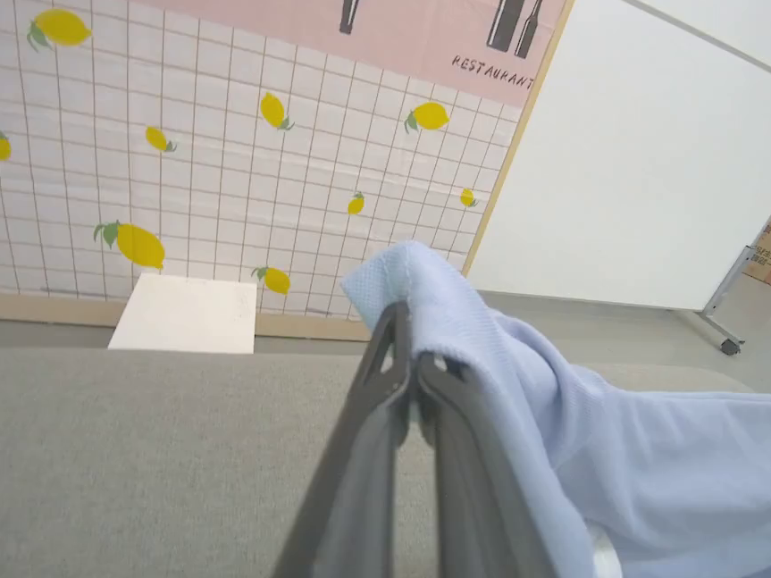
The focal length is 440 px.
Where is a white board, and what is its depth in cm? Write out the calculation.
Location: (670, 136)
Endpoints: (593, 299), (710, 44)
Size in pixels = sqrt((710 - 593)^2 + (299 - 44)^2) = 281 px
True size: about 72.7 cm
Depth = focal length * true size / size in pixels = 440 * 72.7 / 281 = 113.8 cm
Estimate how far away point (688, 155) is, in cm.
117.0
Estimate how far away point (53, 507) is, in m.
0.261
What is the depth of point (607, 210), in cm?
120.1
